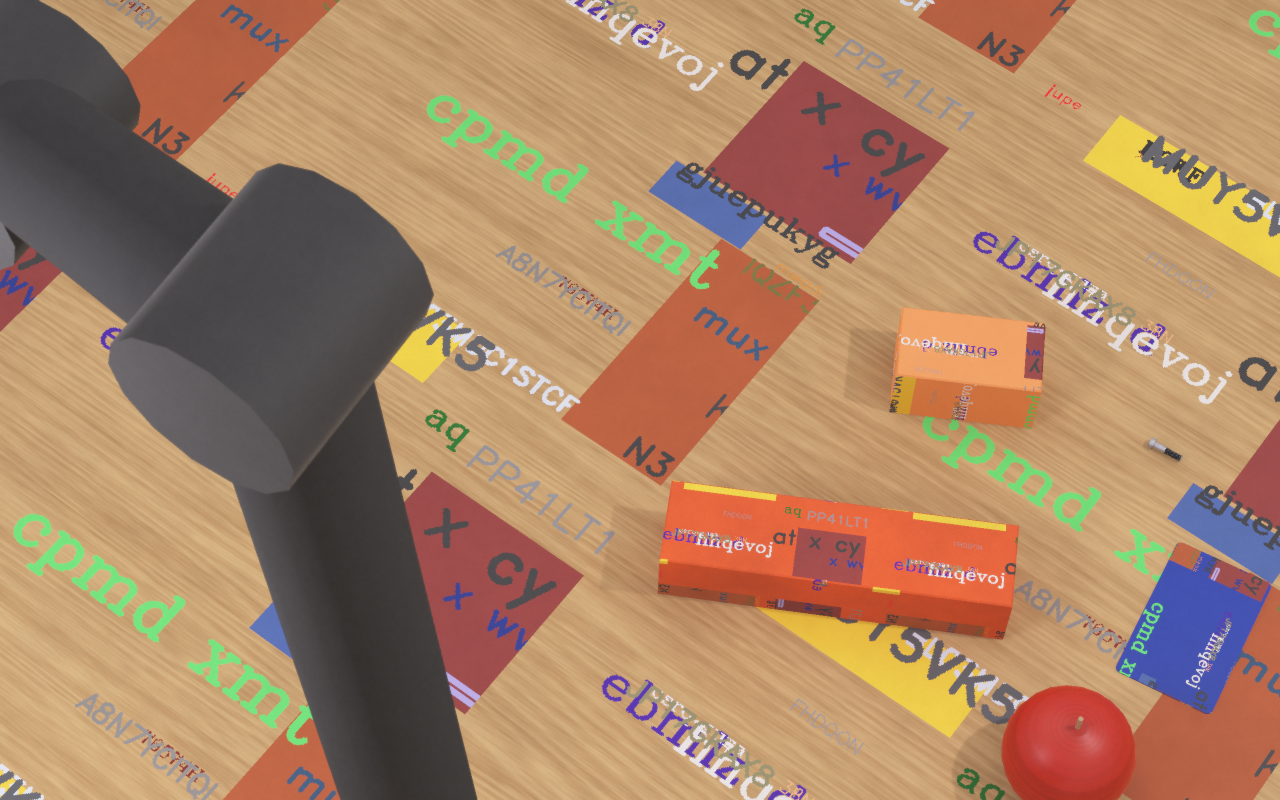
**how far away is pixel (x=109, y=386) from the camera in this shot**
1.56 metres

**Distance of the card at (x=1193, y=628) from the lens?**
1.50 metres

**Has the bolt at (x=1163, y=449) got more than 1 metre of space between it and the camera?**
Yes

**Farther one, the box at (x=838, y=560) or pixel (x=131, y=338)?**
The box at (x=838, y=560)

